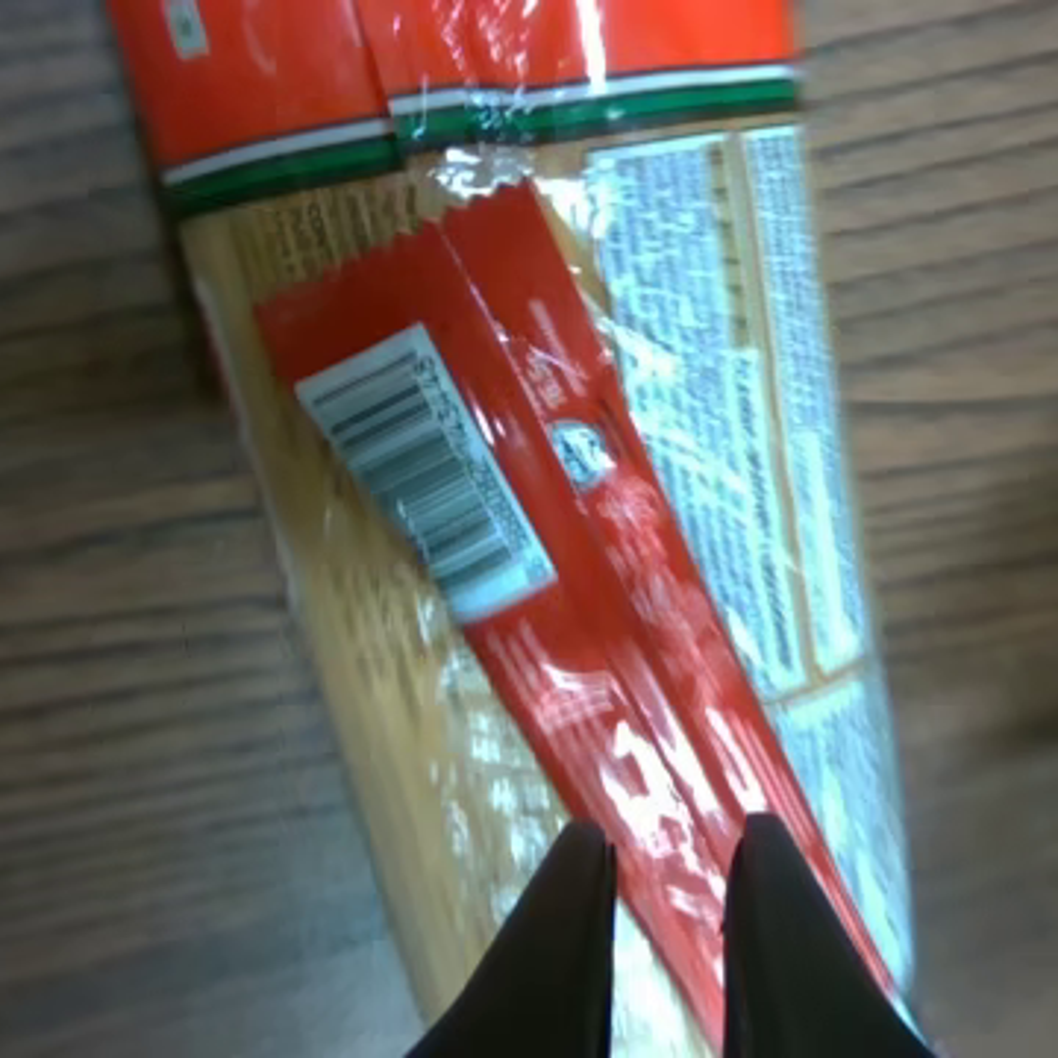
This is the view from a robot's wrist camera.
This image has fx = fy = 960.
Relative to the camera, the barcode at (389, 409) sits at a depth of 10.7 cm.
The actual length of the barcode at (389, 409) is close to 3.3 cm.
